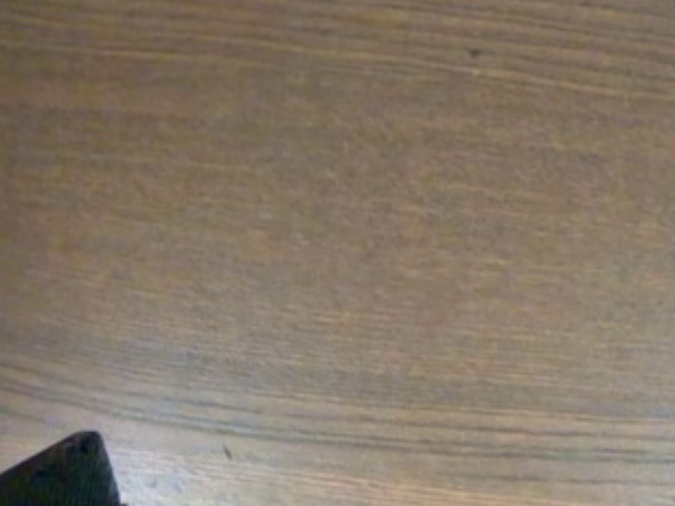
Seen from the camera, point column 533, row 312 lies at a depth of 297mm.
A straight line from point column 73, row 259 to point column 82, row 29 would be 101mm long.
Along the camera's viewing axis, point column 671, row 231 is 279mm out.
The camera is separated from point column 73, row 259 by 342mm.
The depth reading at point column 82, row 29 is 329mm.
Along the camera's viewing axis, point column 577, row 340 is 294mm out.
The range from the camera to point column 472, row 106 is 293mm.
